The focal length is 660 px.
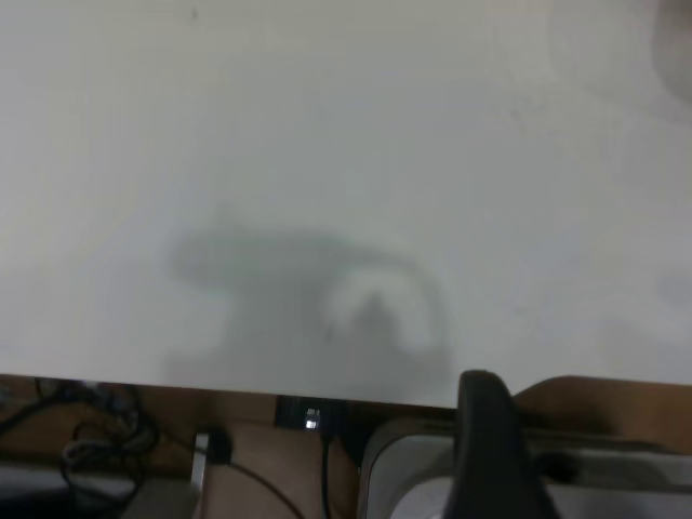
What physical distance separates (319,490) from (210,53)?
87.8cm

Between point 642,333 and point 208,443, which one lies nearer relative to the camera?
point 642,333

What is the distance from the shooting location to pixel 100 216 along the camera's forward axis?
1.220ft

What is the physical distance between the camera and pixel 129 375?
37.5 cm

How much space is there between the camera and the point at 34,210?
1.212ft

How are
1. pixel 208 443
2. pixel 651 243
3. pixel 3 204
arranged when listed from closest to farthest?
pixel 3 204 → pixel 651 243 → pixel 208 443

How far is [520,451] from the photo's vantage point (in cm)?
9.7

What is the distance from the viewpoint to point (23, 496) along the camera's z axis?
3.414 ft

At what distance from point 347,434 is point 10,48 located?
857mm

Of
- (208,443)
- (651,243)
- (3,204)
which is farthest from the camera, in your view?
(208,443)

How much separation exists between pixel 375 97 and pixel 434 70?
0.123 feet

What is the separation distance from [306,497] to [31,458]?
1.458ft

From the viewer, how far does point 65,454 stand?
1.064m

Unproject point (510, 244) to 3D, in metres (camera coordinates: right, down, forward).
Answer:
(0.092, -0.013, 0.388)

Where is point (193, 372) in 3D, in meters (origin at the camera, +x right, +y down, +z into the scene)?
(-0.091, 0.060, 0.377)

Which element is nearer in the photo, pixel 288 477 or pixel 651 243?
pixel 651 243

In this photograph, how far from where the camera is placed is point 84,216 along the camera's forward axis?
14.61 inches

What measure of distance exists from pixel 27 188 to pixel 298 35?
0.173 metres

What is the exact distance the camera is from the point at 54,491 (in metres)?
1.045

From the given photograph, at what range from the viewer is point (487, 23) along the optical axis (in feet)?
1.266

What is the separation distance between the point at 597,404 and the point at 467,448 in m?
1.198

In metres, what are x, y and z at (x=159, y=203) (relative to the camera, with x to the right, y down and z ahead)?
(-0.109, -0.036, 0.374)
